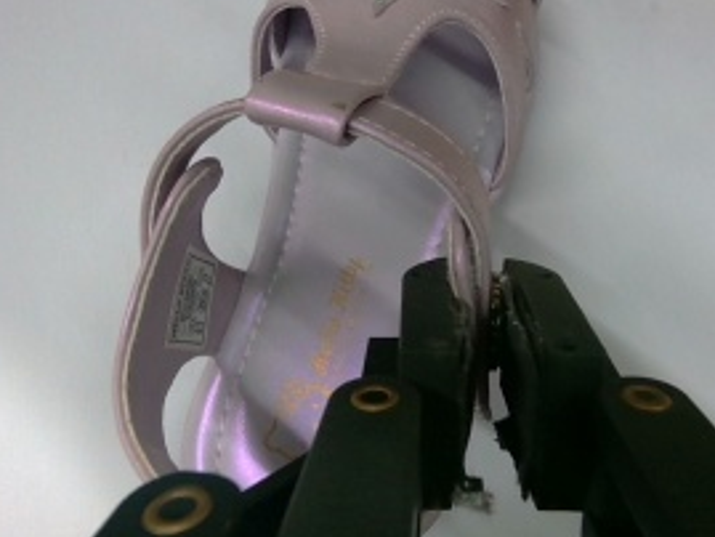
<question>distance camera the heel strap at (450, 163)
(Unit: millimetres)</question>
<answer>The heel strap at (450, 163) sits about 89 mm away.</answer>
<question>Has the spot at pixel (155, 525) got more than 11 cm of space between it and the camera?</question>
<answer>no</answer>
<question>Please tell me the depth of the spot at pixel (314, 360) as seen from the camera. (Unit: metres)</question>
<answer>About 0.137 m from the camera.</answer>
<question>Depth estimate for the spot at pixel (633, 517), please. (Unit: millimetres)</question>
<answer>That's 58 mm.</answer>
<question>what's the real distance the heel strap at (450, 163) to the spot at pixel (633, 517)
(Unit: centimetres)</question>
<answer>Around 5.5 cm, point to point.</answer>
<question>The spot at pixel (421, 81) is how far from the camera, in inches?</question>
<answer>It's about 6.4 in away.</answer>
